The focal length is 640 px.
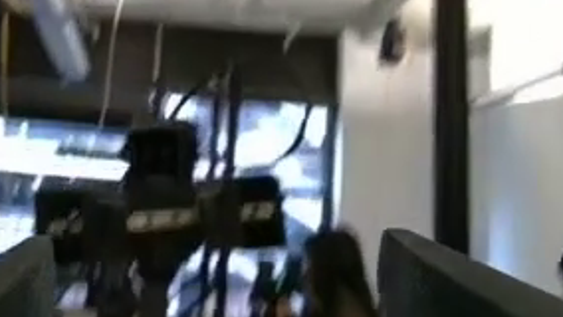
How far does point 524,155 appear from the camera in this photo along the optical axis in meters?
4.872

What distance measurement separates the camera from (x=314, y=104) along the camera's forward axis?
5.010 metres

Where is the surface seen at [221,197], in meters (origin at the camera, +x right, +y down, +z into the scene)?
(-0.046, 0.029, 0.478)

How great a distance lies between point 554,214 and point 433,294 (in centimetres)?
492.2

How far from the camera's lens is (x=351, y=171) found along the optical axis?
4.852 meters

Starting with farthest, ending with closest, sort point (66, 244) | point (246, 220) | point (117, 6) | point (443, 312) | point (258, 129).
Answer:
point (258, 129) > point (117, 6) > point (246, 220) > point (66, 244) > point (443, 312)

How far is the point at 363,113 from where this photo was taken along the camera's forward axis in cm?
498.0

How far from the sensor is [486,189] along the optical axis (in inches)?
193.15

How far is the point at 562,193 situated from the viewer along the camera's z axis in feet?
15.439

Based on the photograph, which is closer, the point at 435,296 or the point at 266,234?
the point at 435,296

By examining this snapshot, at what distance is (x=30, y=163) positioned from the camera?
14.046 ft

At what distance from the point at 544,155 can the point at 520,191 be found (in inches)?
11.53

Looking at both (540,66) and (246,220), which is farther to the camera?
(540,66)

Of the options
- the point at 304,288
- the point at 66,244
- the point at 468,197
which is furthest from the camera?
the point at 304,288

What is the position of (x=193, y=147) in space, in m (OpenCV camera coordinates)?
(-0.072, -0.009, 0.513)

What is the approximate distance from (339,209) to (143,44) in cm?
189.0

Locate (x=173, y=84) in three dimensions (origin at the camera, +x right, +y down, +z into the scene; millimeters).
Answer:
(-823, -562, 4792)

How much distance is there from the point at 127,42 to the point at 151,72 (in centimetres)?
29.6

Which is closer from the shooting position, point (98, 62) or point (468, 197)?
point (468, 197)

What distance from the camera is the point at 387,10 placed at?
4623mm

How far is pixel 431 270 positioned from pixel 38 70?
15.770 feet

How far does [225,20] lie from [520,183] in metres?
2.383

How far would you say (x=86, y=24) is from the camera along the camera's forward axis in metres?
4.683
